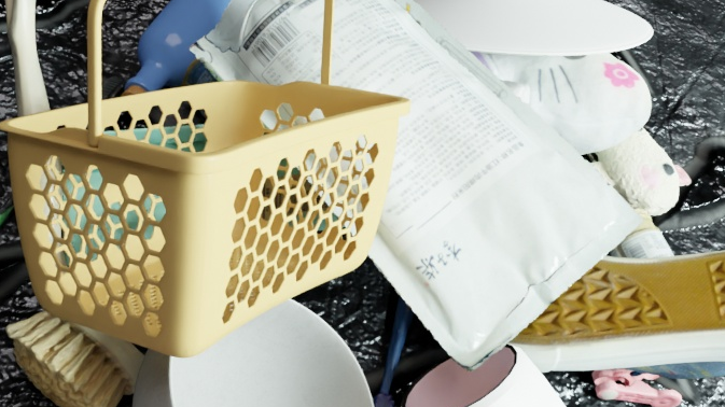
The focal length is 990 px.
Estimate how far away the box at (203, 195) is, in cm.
61.6
